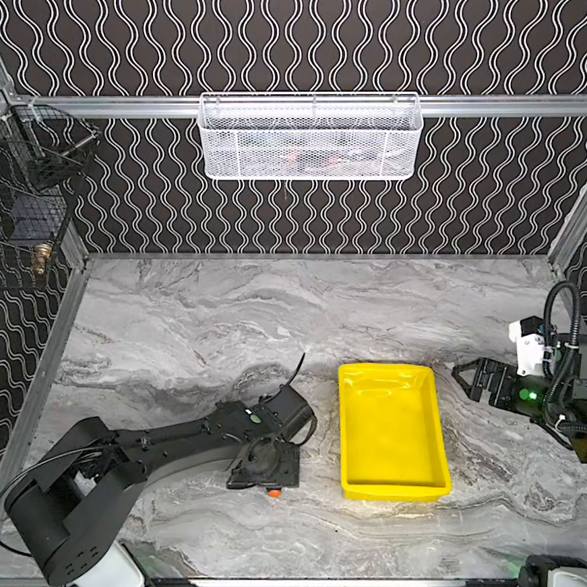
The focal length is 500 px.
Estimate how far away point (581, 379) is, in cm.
63.0
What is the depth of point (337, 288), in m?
1.169
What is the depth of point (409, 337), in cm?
109.6
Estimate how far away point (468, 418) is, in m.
0.963
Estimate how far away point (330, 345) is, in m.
1.069
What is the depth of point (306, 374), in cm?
102.4
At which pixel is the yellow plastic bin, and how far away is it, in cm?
(395, 445), 90.5 cm
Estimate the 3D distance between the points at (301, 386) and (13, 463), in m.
0.564
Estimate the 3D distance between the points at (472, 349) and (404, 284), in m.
0.217
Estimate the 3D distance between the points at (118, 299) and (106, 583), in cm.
68.5
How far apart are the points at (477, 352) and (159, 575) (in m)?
0.734
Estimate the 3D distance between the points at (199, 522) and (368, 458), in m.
0.313
